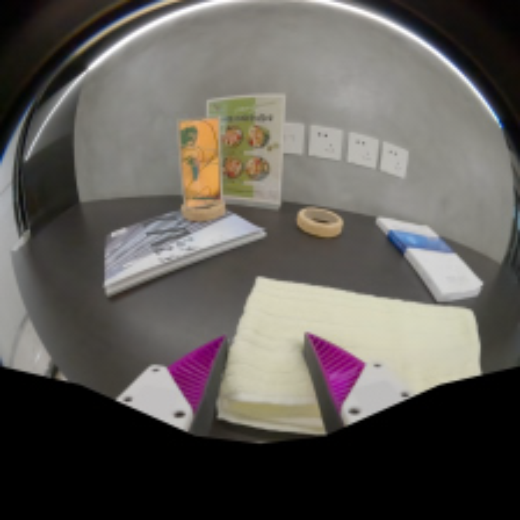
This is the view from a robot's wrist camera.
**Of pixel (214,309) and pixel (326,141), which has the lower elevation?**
pixel (214,309)

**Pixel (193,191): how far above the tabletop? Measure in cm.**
7.5

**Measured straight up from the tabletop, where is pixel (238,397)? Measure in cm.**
3.4

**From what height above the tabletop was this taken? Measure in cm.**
18.9

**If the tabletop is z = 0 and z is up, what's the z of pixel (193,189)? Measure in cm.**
7.9

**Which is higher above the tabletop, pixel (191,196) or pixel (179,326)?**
pixel (191,196)

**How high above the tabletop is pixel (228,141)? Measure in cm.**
17.7

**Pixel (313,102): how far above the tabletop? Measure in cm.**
30.4

